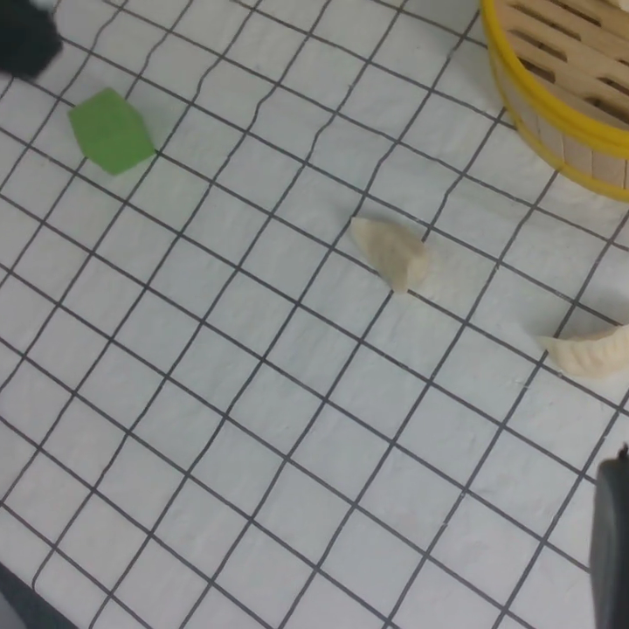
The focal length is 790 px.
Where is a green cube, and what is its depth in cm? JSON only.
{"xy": [107, 125], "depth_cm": 50.8}
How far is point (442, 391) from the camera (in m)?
0.45
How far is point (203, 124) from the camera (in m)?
0.53
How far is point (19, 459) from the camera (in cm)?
50.1
